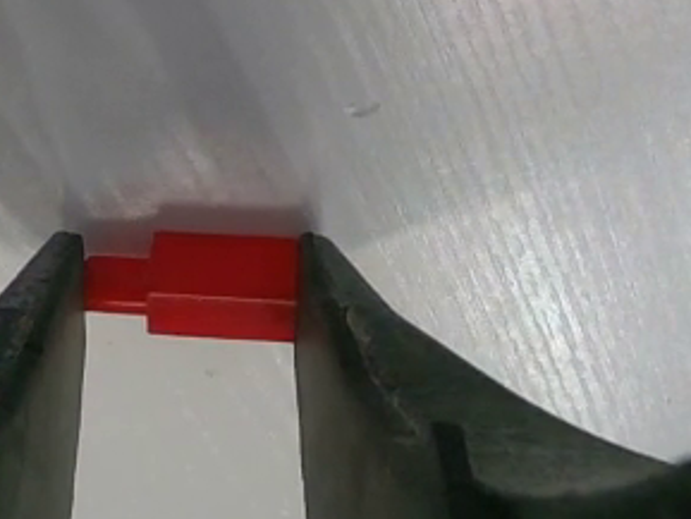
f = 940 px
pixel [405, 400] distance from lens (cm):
8.7
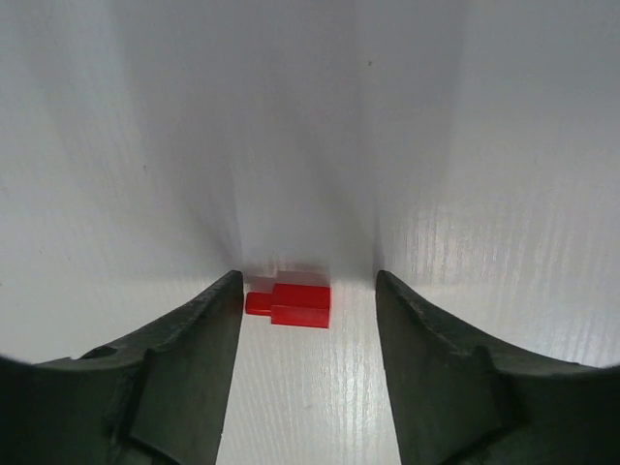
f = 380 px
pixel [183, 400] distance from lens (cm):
7.8
